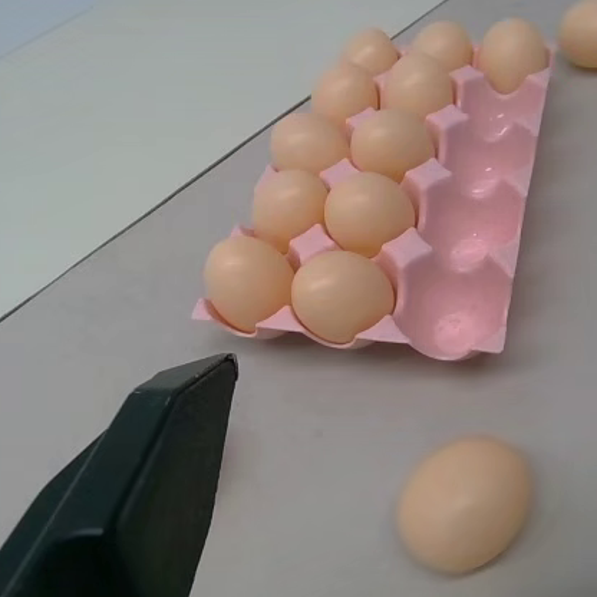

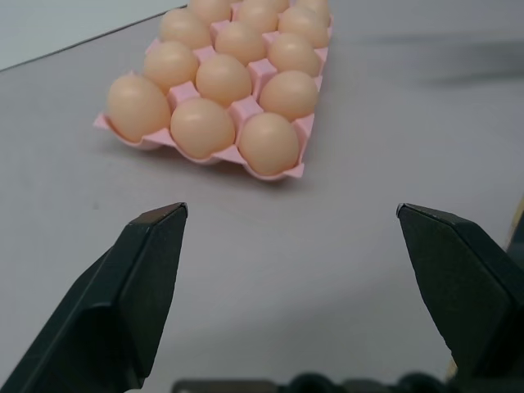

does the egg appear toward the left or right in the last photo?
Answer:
left
